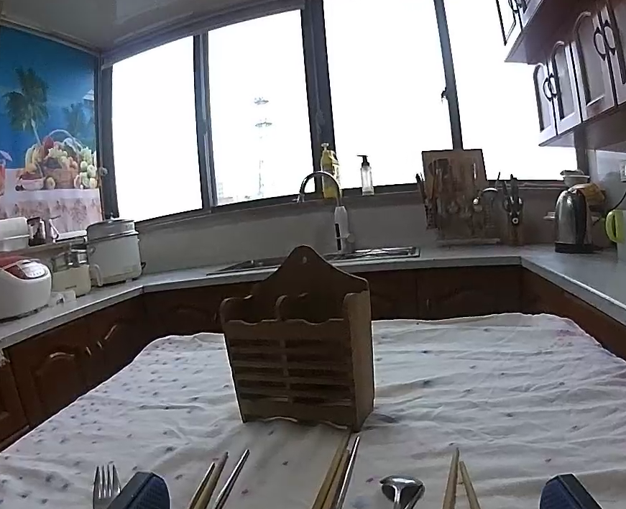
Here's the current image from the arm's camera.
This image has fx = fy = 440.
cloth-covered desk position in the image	(525, 385)
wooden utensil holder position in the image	(299, 349)
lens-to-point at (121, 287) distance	6 ft
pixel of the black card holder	No black card holder in view
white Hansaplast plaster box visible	0
